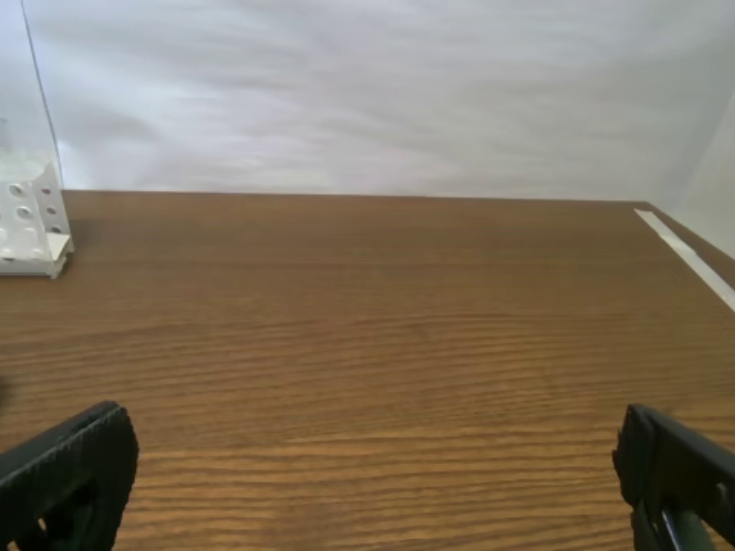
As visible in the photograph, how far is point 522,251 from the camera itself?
0.561m

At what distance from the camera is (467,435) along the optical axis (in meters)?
0.327

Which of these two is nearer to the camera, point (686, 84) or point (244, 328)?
point (244, 328)

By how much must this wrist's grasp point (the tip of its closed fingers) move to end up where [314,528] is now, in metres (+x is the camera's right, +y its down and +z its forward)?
(-0.029, 0.102, 0.163)

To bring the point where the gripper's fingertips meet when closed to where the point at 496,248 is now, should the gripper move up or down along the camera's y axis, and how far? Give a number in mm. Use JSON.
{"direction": "up", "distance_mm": 61}

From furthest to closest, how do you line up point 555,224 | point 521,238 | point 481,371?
point 555,224
point 521,238
point 481,371

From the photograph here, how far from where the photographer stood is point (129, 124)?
0.553m

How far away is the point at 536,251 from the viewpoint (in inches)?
22.23

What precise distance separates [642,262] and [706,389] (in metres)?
0.214

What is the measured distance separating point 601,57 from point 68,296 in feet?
2.043

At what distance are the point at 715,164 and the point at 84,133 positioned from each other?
2.641 feet

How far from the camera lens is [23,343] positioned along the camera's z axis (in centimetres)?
36.0

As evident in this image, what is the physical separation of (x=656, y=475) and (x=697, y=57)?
2.335 feet

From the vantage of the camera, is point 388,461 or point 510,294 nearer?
point 388,461

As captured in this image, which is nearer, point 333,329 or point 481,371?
point 481,371

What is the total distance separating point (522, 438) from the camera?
32.9cm

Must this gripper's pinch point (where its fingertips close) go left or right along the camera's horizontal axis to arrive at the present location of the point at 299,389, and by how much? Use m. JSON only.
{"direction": "left", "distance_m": 0.049}

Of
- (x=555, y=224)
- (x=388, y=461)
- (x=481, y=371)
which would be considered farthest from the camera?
(x=555, y=224)

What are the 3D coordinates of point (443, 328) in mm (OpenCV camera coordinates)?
(64, 45, 424)

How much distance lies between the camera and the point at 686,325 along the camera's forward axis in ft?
1.526

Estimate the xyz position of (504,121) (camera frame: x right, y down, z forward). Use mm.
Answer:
(171, -192, 624)

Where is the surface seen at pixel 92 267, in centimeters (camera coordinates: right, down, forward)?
(-24.6, -0.7, 45.2)

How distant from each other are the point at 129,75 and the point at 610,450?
56.0cm

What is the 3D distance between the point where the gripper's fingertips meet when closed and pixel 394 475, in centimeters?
21.6

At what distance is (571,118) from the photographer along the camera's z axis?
2.084 feet

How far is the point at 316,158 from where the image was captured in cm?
60.9

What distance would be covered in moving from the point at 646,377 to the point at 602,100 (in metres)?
0.390
